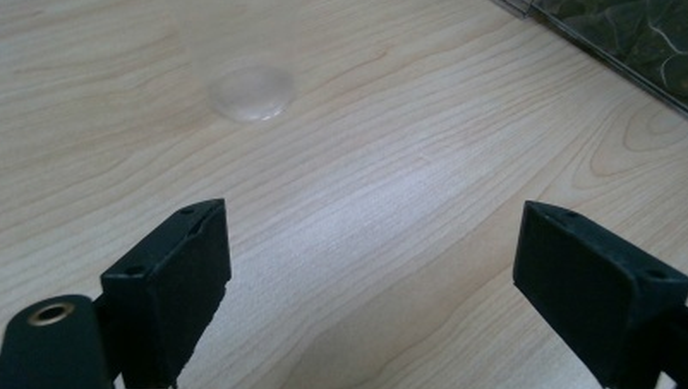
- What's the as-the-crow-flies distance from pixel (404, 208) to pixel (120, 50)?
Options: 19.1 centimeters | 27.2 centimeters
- 19.1 centimeters
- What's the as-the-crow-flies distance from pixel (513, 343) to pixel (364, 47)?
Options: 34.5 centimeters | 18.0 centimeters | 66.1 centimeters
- 18.0 centimeters
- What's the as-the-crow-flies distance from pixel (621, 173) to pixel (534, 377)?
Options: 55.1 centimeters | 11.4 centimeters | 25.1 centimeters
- 11.4 centimeters
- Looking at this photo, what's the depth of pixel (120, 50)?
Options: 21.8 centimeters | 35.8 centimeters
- 21.8 centimeters
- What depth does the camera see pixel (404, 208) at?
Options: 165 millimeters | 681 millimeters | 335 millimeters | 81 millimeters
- 165 millimeters
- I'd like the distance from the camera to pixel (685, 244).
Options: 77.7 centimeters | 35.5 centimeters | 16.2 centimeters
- 16.2 centimeters
